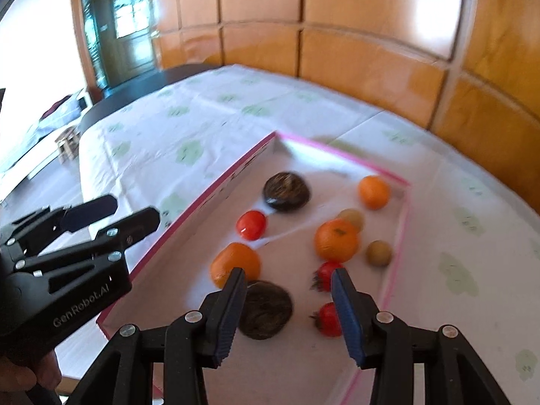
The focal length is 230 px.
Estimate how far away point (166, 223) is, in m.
0.227
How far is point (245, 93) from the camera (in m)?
0.458
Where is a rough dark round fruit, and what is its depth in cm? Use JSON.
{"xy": [267, 310], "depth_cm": 14.5}
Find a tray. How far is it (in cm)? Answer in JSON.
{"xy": [288, 385], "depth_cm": 13.6}
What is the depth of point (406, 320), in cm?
17.2
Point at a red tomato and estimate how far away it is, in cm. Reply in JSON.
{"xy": [250, 226], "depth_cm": 20.1}
